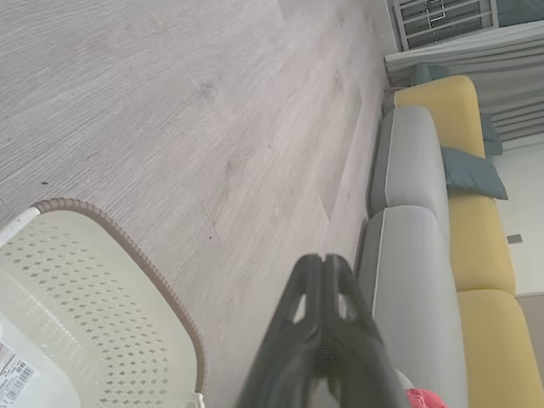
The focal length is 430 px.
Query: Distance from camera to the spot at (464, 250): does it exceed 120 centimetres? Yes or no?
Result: yes
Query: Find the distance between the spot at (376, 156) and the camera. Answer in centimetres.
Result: It's about 254.3 centimetres away.
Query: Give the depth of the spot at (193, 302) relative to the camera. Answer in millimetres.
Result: Maybe 798 millimetres.
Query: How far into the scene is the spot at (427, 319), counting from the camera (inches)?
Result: The camera is 53.9 inches from the spot at (427, 319).
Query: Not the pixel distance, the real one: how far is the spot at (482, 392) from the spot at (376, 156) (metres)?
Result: I get 1.428 metres.
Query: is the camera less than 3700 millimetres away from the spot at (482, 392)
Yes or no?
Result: yes
